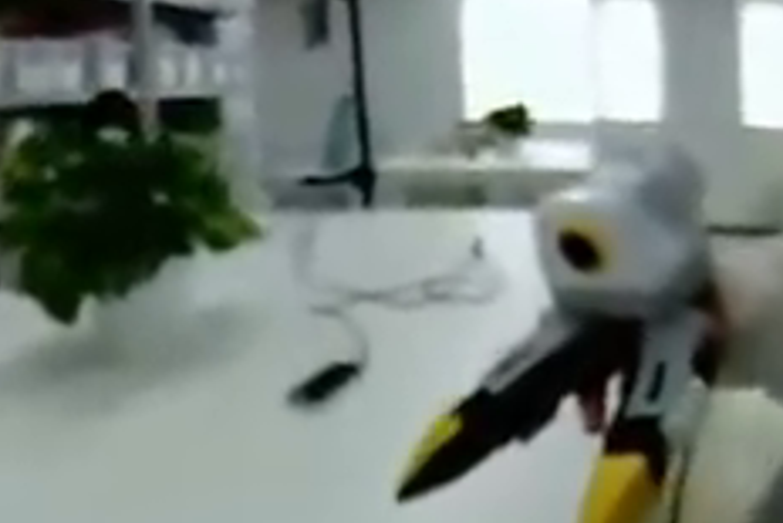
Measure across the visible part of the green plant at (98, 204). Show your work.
True size ≈ 27.9 cm
Endpoints: (4, 248), (206, 155)
Size in the image = √((206 − 4)² + (248 − 155)²) = 222 px
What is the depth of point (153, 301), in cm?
90.0
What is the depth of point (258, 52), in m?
5.228
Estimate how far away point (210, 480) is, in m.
0.599
